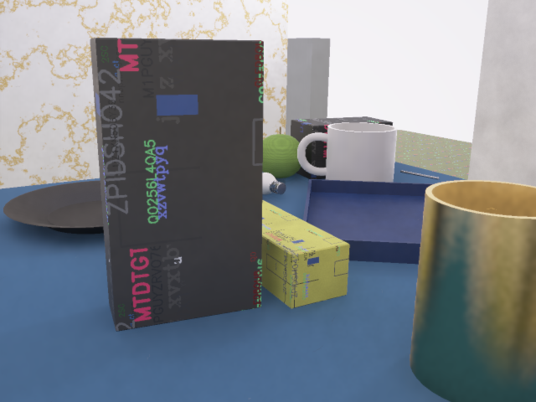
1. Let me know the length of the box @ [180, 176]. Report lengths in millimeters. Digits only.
171
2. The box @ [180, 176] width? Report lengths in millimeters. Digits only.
96
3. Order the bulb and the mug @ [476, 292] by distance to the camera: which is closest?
mug
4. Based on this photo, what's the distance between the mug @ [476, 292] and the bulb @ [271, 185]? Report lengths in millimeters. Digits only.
390
